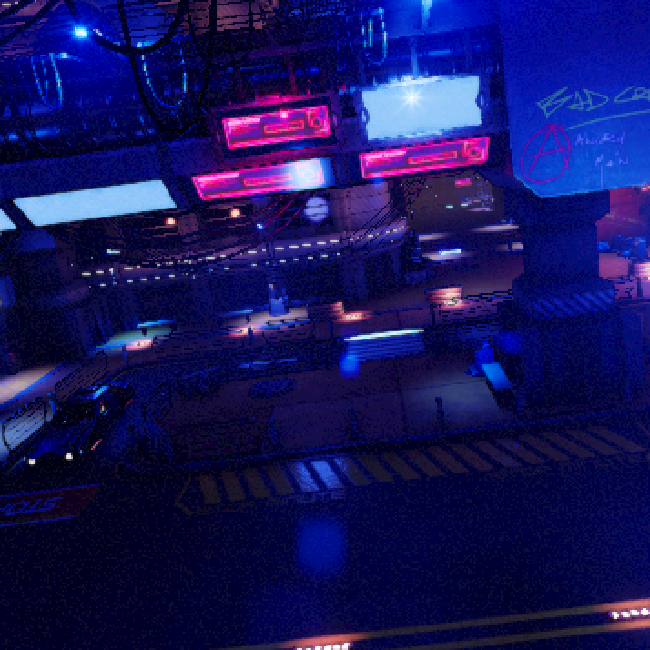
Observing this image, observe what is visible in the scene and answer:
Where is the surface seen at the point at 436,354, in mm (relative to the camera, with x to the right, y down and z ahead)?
(5108, 1210, 26464)

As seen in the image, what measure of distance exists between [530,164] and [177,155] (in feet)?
33.4

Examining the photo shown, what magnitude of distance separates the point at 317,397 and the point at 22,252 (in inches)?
856

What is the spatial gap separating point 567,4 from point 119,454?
20.9 m

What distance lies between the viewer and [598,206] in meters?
18.8

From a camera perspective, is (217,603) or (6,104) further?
(6,104)

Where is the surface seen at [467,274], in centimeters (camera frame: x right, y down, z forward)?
(1035, -381, 4132)

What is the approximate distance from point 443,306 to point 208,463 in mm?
18392

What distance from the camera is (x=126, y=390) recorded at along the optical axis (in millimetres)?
25599

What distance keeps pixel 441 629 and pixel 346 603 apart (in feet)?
7.09

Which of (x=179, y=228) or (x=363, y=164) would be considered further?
(x=179, y=228)

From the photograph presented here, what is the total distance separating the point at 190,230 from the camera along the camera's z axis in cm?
3828

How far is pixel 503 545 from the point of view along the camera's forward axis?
46.5 ft

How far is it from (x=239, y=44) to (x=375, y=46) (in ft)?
13.2

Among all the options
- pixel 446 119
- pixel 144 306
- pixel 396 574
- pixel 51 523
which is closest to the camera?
pixel 396 574

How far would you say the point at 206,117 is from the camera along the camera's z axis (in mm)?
15922

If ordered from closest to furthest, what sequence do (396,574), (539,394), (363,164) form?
1. (396,574)
2. (363,164)
3. (539,394)

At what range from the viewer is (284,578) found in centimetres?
1452

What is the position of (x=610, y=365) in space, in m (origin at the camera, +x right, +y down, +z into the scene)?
(9.97, 1.33, 19.87)

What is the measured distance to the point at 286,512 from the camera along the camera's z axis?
17055mm

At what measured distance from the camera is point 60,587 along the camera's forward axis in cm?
1574

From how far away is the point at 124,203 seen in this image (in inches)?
709

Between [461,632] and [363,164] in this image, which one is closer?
[461,632]
